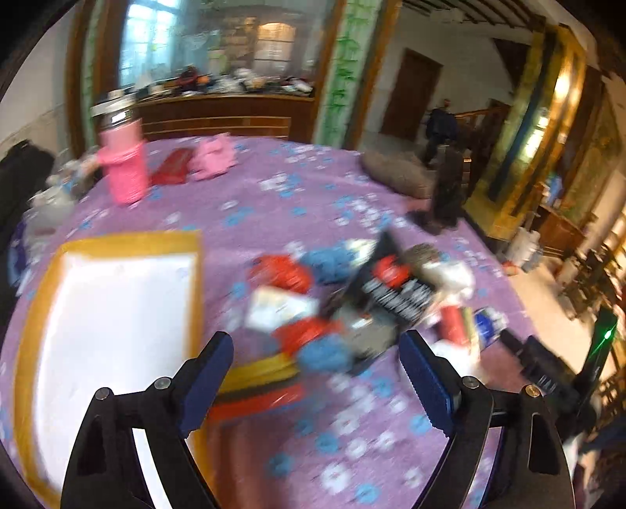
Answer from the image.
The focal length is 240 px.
Out of the spot at pixel (321, 467) and the spot at pixel (348, 377), which one is the farther away?
spot at pixel (348, 377)
The spot at pixel (498, 195) — depth? Answer in cm. Leave out the unit.
164.3
I want to know how far the spot at pixel (459, 84) is from the camera. Answer in cm. Leave out the unit.
268.6
Determine whether the spot at pixel (380, 372) or the spot at pixel (193, 219) is closer to the camera.
spot at pixel (380, 372)
The spot at pixel (391, 90) is how far from the camera? Answer in cm. Leave out the unit.
316.5
